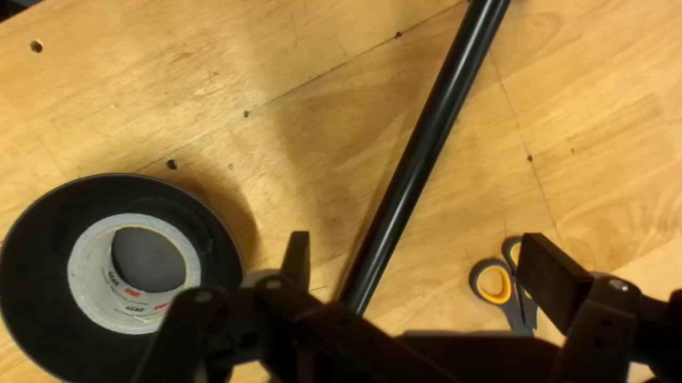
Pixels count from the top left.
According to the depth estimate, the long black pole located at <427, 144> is 31.2 centimeters from the camera.
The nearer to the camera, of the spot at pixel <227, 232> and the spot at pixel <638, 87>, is the spot at pixel <227, 232>.
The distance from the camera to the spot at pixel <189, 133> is 33.1 centimeters.
